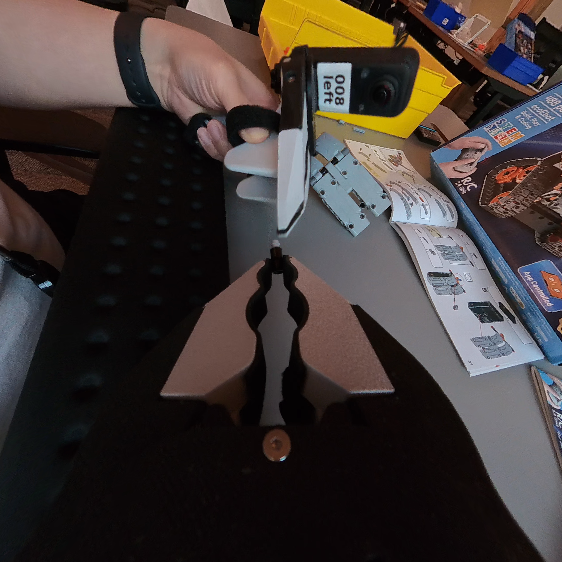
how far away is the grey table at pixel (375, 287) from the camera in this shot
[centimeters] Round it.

24 centimeters.

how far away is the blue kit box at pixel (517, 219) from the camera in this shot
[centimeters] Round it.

28 centimeters.

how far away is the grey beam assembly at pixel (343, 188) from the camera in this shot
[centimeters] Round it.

26 centimeters.

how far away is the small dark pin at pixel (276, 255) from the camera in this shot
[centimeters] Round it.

14 centimeters.

